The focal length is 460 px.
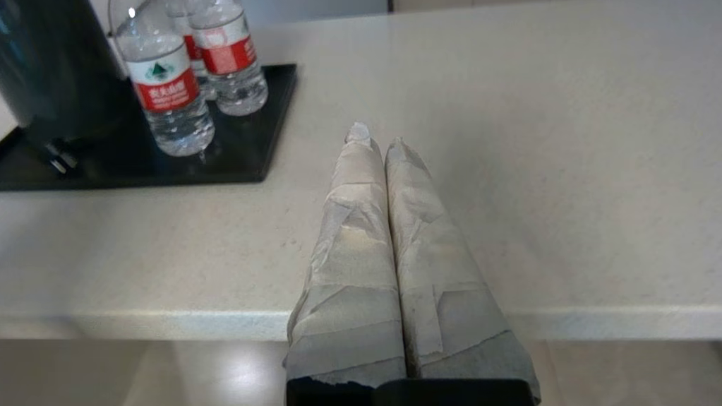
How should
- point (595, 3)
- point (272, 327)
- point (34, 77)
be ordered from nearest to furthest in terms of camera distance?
point (272, 327) < point (34, 77) < point (595, 3)

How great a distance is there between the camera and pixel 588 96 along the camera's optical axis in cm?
51.4

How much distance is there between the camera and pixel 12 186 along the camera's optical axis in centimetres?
43.5

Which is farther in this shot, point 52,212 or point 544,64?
point 544,64

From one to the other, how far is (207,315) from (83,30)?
0.36 m

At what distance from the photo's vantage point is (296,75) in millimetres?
589

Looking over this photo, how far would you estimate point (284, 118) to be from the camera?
515 mm

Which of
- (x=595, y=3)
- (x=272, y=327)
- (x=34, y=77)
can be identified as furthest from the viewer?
(x=595, y=3)

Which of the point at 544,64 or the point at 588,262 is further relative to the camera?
the point at 544,64

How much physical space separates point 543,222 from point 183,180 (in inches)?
13.02

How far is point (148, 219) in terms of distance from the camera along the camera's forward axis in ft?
1.33

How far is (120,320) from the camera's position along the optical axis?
34.5cm

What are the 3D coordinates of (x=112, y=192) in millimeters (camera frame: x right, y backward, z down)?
(-243, -433, -10)

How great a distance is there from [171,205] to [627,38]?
60.6cm

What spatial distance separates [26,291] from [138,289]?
9.3 centimetres

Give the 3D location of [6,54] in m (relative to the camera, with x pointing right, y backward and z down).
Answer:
(-0.367, -0.447, -0.153)

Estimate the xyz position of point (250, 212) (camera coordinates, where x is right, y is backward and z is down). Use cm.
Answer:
(-10.0, -40.8, 0.9)

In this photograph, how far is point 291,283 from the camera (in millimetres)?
352

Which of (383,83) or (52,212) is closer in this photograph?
(52,212)

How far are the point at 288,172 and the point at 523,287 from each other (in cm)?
23.7

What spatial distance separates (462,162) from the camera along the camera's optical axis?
44.9 centimetres

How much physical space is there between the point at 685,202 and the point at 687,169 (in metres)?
0.05

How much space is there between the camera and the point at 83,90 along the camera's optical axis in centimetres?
50.0
